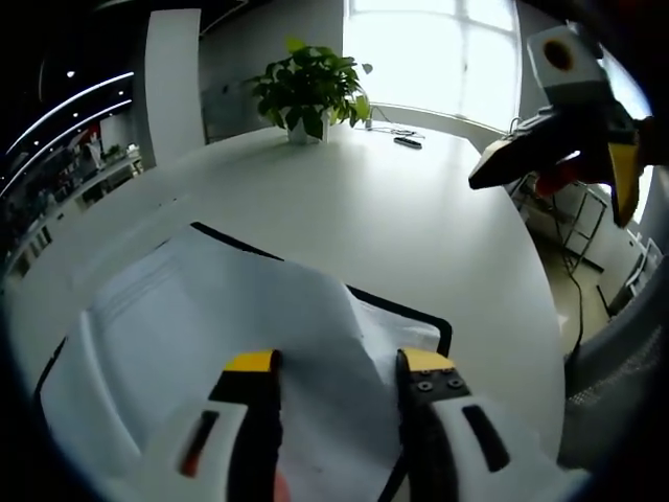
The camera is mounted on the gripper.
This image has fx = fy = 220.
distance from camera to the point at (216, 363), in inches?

4.3 in

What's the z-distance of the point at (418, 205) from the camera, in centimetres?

29.7 cm

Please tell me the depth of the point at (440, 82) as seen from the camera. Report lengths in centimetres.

144.8 cm

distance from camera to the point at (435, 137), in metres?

0.973 m

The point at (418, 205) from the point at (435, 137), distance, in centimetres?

95.3 cm

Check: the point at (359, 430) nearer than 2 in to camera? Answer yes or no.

no

